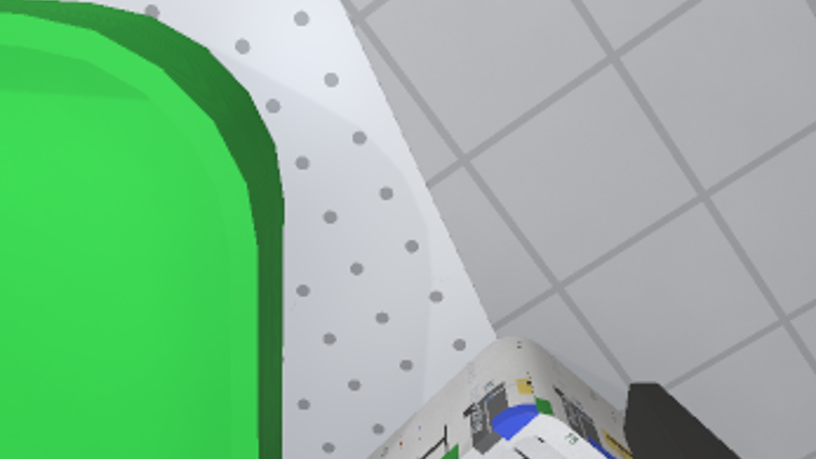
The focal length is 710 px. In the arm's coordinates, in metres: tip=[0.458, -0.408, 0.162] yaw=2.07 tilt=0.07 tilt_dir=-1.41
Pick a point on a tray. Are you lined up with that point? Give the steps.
Tray: at (88, 384)
Where the gripper would land: (359, 210)
Gap right in the image ≈ -0.084 m
Gap up in the image ≈ -0.058 m
Image right, in the arm's axes = (cos(yaw), sin(yaw)) = (cos(2.07), sin(2.07)) = (-0.479, 0.878)
Image up, in the arm's axes = (-sin(yaw), cos(yaw)) = (-0.878, -0.479)
Move = gap right * image right + gap up * image up = -0.084 * (-0.479, 0.878) + (-0.058) * (-0.878, -0.479) = (0.091, -0.046) m
Goal = tip + move = (0.458, -0.408) + (0.091, -0.046) = (0.549, -0.454) m
Length of the move = sqrt(0.091^2 + (-0.046)^2) = 0.102 m
Lined up (within 0.02 m)? 0.102 >= 0.02, so no
